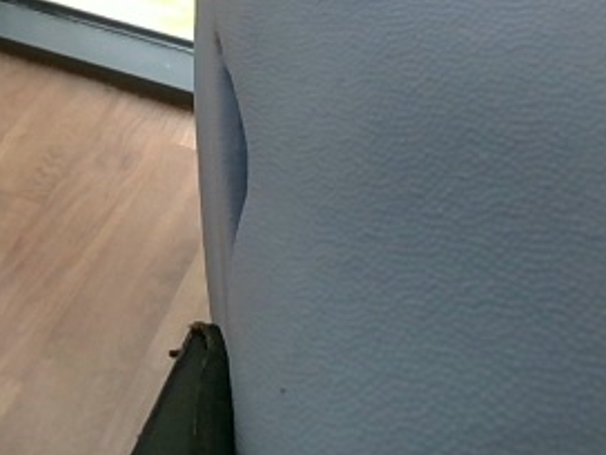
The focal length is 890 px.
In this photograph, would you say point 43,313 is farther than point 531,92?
Yes

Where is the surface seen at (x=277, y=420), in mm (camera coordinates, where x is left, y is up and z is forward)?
(2, -15, 72)

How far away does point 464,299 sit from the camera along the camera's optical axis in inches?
2.67

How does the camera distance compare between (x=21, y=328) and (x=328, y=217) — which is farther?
(x=21, y=328)

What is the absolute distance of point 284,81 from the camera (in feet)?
0.25

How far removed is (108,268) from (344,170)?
94.4cm

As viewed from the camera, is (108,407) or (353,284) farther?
(108,407)

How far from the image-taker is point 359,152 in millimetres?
71

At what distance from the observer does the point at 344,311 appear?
0.07m

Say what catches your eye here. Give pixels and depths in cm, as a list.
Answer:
- pale blue-white textured slide sandal (538, 179): 6.9 cm

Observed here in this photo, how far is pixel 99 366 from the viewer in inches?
35.65

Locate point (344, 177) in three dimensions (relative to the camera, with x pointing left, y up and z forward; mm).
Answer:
(-3, 4, 71)

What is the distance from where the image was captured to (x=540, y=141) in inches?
2.74

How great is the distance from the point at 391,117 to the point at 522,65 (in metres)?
0.01

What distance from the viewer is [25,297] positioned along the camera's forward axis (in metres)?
0.95

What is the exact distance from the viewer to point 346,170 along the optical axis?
7.1cm

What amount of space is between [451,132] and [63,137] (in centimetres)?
110.1
